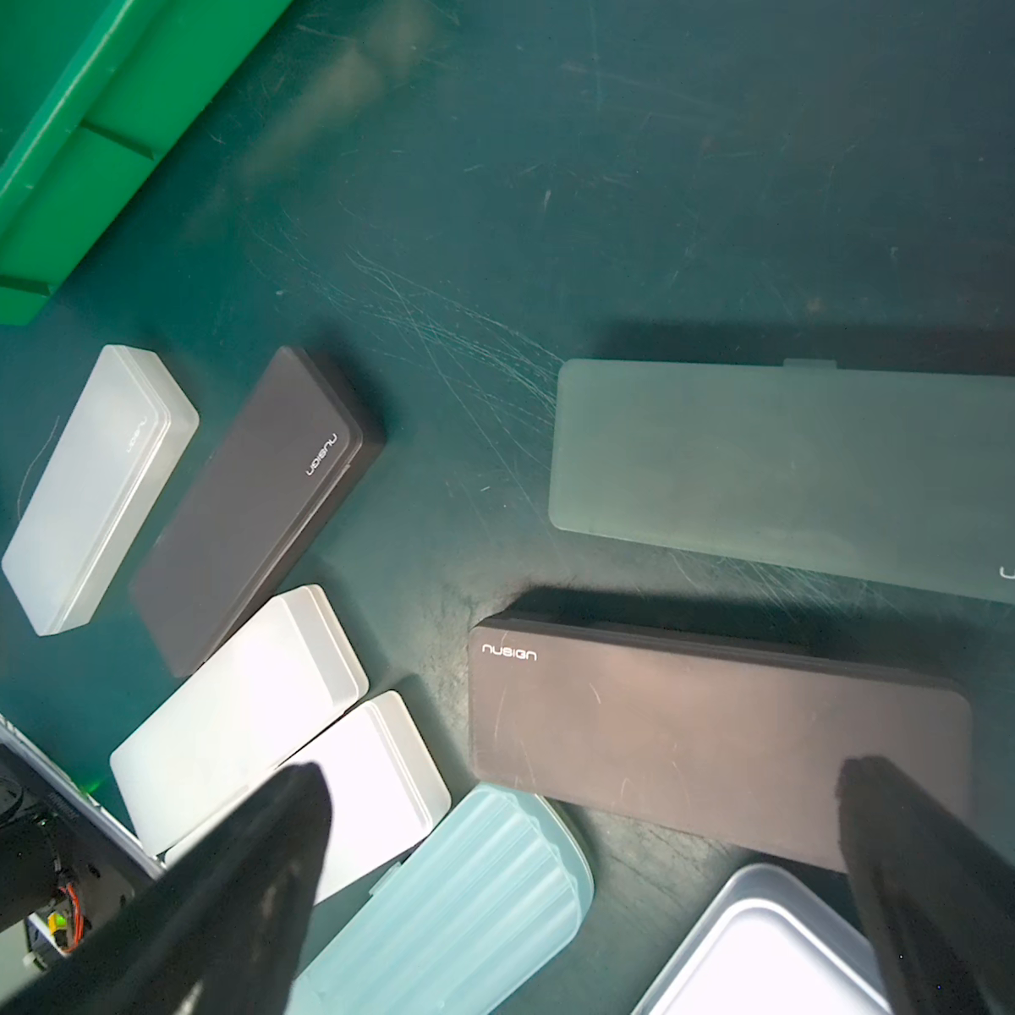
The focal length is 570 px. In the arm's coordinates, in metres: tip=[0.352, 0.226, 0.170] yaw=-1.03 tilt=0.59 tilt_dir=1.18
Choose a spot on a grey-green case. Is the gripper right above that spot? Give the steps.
Grey-green case: pixel (924, 480)
Going straight down, the gripper lands at: (714, 614)
Gap right in the image ≈ 0.073 m
Gap up in the image ≈ 0.053 m
Image right, in the arm's axes = (cos(yaw), sin(yaw)) = (cos(-1.03), sin(-1.03)) = (0.515, -0.857)
Image up, in the arm's axes = (-sin(yaw), cos(yaw)) = (0.857, 0.515)
Move = gap right · image right + gap up · image up = 0.073 · (0.515, -0.857) + 0.053 · (0.857, 0.515) = (0.083, -0.035) m
Target = tip + move = (0.352, 0.226) + (0.083, -0.035) = (0.435, 0.191) m
Distance to move = √(0.083² + (-0.035)²) = 0.090 m
Lined up (within 0.02 m)? 0.090 ≥ 0.02, so no
